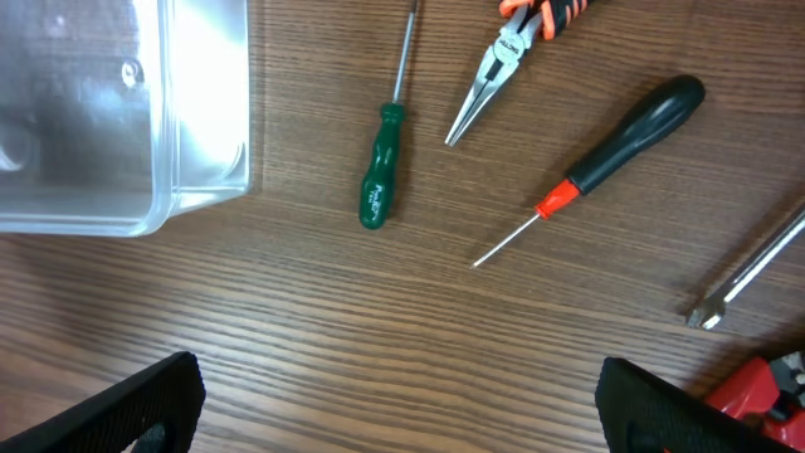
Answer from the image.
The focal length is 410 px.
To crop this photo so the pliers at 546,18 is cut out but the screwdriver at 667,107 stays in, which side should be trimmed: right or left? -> left
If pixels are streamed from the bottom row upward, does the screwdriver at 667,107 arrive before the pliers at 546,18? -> yes
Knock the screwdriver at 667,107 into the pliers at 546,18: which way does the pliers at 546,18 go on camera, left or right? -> left
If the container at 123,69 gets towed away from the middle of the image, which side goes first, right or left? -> left
